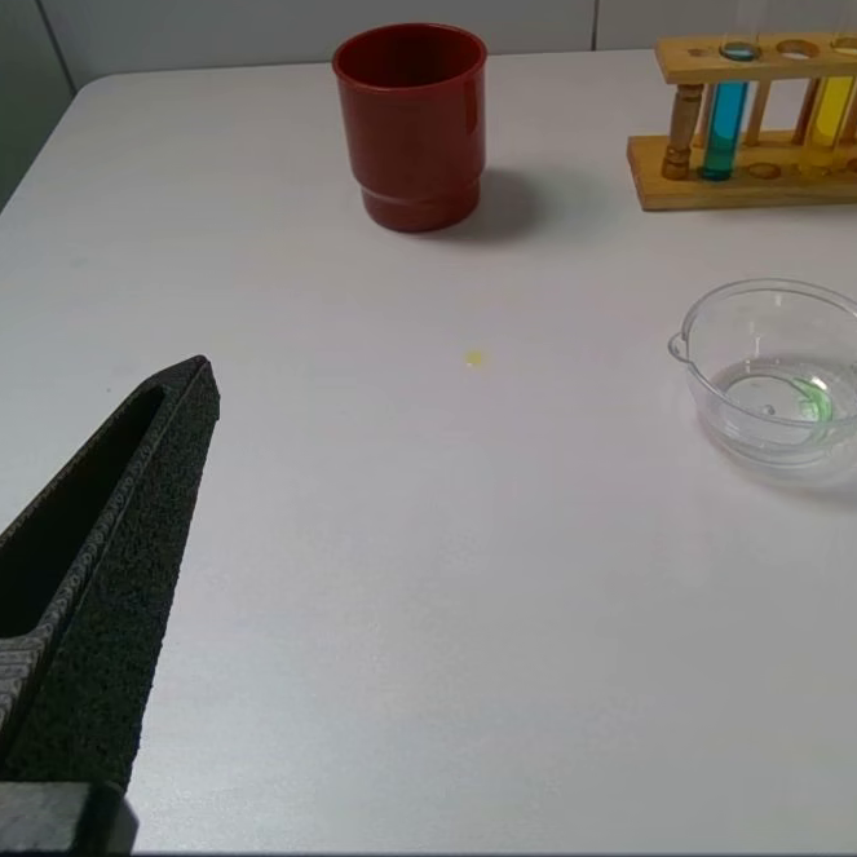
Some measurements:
Question: What is the longest measurement of the red cup?
(A) 5.2 cm
(B) 11.5 cm
(C) 2.4 cm
Answer: B

Question: In the real world, how wide is the red cup?
(A) 0.7 cm
(B) 1.5 cm
(C) 3.3 cm
(D) 7.3 cm
Answer: D

Question: How far away from the viewer does the red cup sit?
(A) 94.5 cm
(B) 44.7 cm
Answer: B

